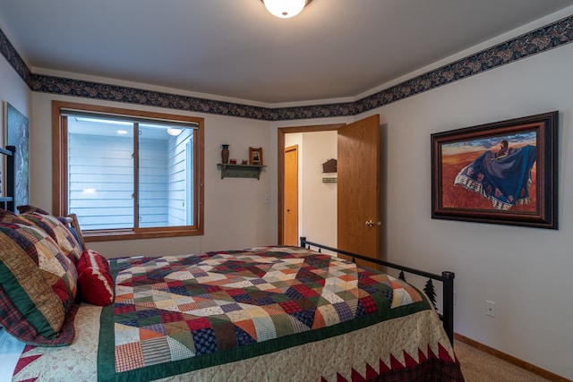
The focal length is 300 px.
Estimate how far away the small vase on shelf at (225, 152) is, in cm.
367.2
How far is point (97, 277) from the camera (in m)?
1.31
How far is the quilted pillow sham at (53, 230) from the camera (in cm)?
148.9
